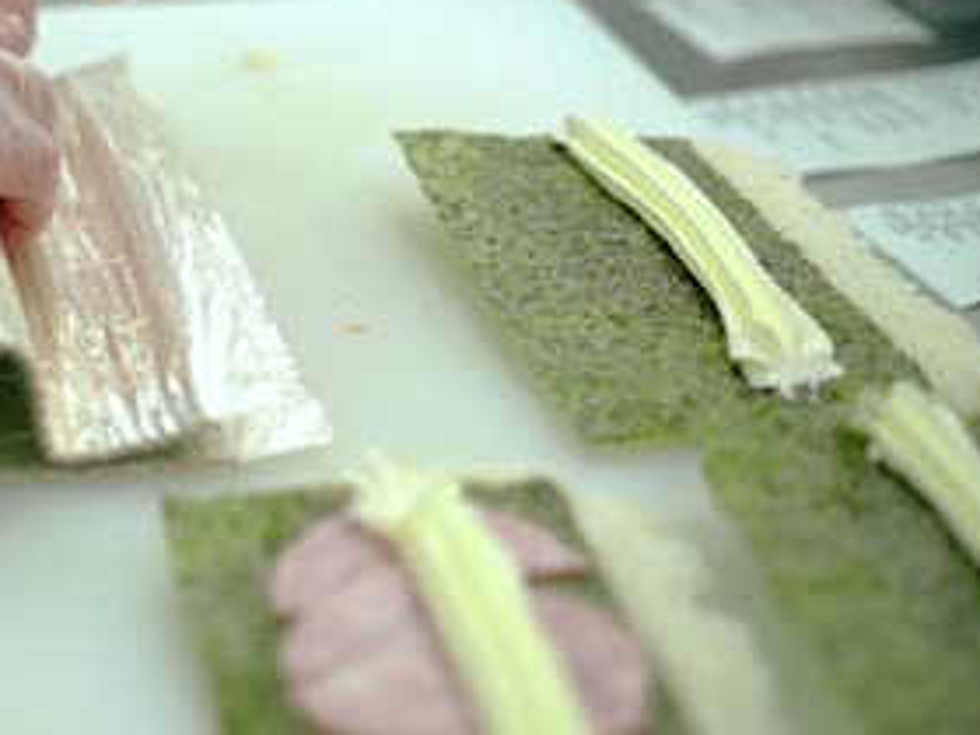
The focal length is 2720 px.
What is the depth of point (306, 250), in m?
0.996
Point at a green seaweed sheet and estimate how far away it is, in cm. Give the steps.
Pixel: (624, 295)
Opposite edges: (400, 141), (845, 418)
Span in pixels = √((845 − 400)² + (418 − 141)²) = 524 px
Physical span ≈ 17.8 cm
Depth = focal length × physical span / span in pixels = 2720 × 17.8 / 524 = 92.4 cm
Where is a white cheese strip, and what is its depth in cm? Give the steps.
Pixel: (712, 260)
Opposite edges: (586, 120), (820, 383)
Span in pixels = √((820 − 586)² + (383 − 120)²) = 352 px
Physical span ≈ 11.8 cm
Depth = focal length × physical span / span in pixels = 2720 × 11.8 / 352 = 91.2 cm
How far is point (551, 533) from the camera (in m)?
0.809
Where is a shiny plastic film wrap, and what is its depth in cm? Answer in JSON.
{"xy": [82, 323], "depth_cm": 91.7}
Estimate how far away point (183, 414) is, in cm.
87.5
